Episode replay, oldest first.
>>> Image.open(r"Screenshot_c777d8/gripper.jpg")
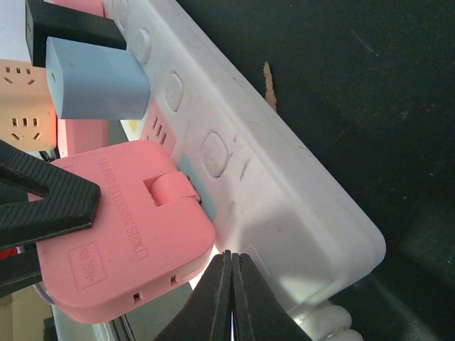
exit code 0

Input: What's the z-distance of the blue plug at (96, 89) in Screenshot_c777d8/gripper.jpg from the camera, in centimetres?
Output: about 13.4 centimetres
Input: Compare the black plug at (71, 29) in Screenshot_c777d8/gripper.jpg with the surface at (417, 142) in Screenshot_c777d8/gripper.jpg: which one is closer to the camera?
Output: the surface at (417, 142) in Screenshot_c777d8/gripper.jpg
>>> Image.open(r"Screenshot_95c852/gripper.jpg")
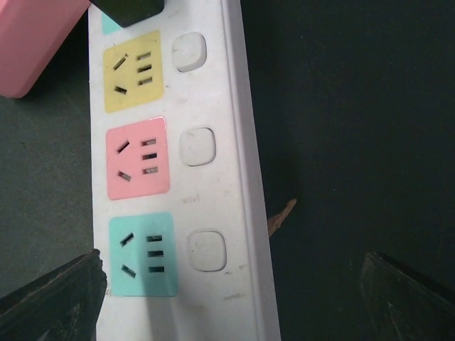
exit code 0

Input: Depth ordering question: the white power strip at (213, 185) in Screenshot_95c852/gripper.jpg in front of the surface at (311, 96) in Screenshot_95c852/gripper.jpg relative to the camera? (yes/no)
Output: yes
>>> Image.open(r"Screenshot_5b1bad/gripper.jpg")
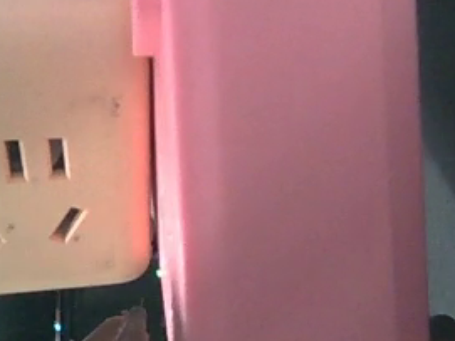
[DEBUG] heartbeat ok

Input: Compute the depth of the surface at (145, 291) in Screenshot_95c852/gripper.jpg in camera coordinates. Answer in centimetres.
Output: about 11.6 centimetres
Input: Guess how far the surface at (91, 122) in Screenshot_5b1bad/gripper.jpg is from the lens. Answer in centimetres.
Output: about 9.9 centimetres
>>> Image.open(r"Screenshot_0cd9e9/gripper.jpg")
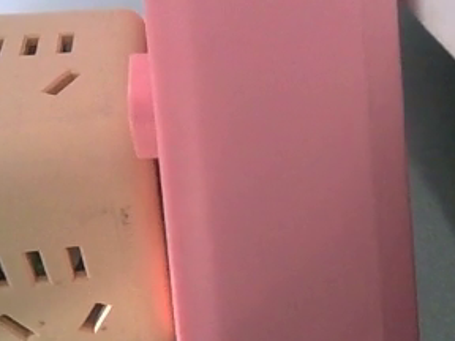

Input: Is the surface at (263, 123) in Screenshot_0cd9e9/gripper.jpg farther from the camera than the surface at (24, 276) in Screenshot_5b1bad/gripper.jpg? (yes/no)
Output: no
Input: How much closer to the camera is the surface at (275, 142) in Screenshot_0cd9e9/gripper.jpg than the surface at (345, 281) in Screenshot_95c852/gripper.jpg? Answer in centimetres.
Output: 8.2 centimetres
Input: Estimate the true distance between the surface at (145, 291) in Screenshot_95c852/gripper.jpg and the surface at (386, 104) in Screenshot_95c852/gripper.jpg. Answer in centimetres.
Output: about 16.9 centimetres
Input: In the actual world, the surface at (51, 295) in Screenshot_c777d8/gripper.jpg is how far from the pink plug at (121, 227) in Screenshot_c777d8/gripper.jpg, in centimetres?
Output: about 2.7 centimetres
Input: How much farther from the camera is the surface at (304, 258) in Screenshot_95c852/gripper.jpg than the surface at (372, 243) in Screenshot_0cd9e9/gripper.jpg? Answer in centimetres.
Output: 8.3 centimetres
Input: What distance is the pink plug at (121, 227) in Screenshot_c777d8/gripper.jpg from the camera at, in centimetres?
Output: about 9.6 centimetres
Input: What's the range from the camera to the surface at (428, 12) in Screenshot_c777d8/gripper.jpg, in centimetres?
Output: about 7.9 centimetres
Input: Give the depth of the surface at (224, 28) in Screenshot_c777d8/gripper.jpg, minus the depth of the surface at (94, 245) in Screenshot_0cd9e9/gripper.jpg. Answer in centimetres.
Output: 4.2 centimetres
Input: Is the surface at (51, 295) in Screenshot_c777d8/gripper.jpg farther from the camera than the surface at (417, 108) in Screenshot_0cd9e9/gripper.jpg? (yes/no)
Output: no
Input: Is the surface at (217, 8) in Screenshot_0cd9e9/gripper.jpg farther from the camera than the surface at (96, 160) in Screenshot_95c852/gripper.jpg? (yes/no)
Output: no
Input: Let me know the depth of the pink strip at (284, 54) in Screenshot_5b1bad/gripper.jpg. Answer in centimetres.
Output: about 7.1 centimetres
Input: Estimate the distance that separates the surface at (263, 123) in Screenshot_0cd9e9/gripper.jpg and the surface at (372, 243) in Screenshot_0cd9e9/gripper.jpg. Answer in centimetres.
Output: about 1.9 centimetres
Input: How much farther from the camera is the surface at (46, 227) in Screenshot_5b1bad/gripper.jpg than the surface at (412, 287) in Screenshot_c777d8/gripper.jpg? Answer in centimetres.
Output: 2.5 centimetres
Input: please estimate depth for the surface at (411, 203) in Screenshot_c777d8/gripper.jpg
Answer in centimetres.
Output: about 8.5 centimetres
